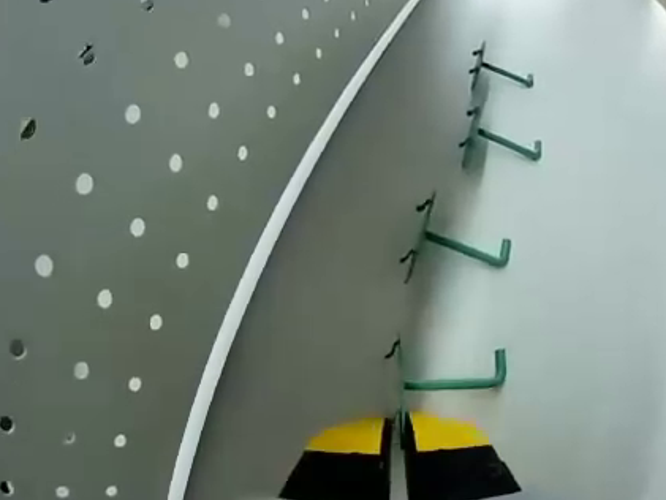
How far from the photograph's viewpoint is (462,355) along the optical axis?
12.3 cm

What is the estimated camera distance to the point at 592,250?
0.402 ft

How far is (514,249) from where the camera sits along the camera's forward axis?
136 mm

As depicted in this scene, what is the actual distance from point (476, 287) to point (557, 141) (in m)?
0.10

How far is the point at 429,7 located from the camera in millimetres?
259

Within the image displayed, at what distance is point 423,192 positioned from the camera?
0.532 feet

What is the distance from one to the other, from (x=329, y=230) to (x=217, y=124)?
0.249 feet

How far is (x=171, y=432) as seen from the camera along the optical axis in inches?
4.87

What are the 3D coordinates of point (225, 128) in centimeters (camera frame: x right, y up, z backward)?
(-4.5, 4.8, -12.5)

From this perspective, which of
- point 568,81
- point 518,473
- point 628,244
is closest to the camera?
point 518,473

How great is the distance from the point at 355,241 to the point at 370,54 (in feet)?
0.52

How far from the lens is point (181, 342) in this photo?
0.13 metres

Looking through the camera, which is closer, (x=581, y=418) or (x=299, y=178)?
(x=581, y=418)

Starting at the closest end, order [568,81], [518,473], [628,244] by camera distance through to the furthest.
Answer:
[518,473]
[628,244]
[568,81]

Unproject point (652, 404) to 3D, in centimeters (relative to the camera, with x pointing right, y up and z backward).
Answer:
(13.5, -6.8, -8.2)

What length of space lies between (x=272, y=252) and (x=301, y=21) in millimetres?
120

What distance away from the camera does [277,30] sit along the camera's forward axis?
0.426 feet

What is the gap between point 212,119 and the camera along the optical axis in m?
0.12

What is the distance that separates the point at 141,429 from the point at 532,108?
0.27 metres

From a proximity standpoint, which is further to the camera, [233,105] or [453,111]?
[453,111]

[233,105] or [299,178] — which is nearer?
[233,105]

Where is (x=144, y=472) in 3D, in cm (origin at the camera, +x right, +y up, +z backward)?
(-8.9, -9.4, -10.6)

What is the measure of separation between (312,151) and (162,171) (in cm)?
10.3
